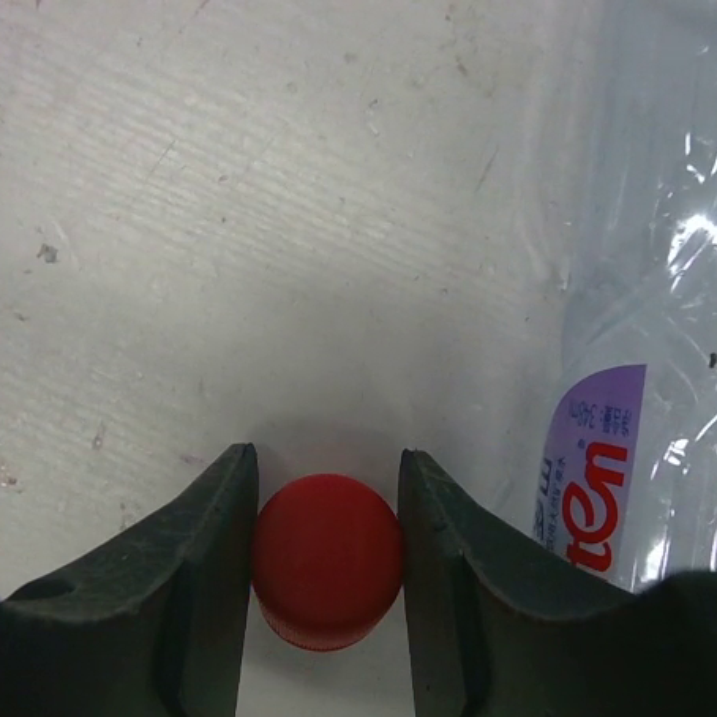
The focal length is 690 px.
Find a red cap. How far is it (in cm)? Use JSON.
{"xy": [324, 529], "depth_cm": 12.8}
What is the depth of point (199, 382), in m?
0.150
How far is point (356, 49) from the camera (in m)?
0.144
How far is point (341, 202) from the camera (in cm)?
14.8
